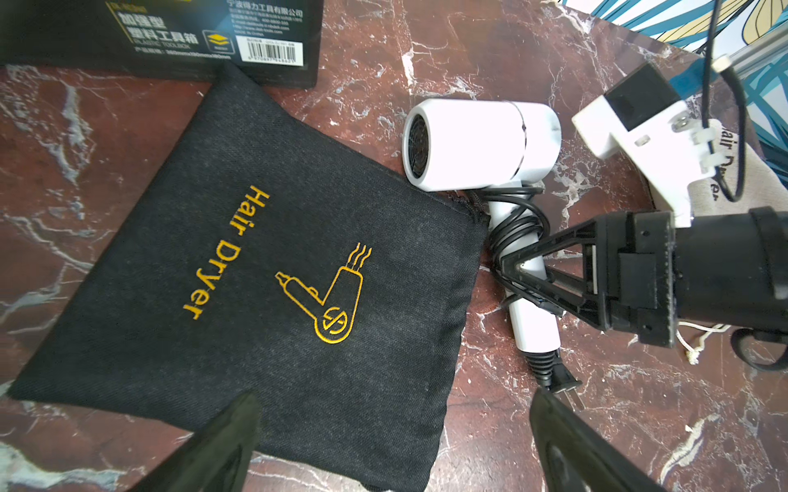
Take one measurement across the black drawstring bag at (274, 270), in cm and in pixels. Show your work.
True span ~ 23.9 cm
Opposite edges: (117, 232), (466, 317)
Apparent span = sqrt((466 - 117)**2 + (317 - 232)**2) = 359 px
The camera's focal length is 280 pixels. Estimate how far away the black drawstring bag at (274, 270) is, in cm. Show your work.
Depth = focal length * true span / apparent span = 280 * 23.9 / 359 = 18.6 cm
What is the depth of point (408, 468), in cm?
18.9
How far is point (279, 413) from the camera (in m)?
0.17
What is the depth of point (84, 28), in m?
0.16
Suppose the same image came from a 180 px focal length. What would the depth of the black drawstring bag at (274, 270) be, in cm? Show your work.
Depth = focal length * true span / apparent span = 180 * 23.9 / 359 = 12.0 cm
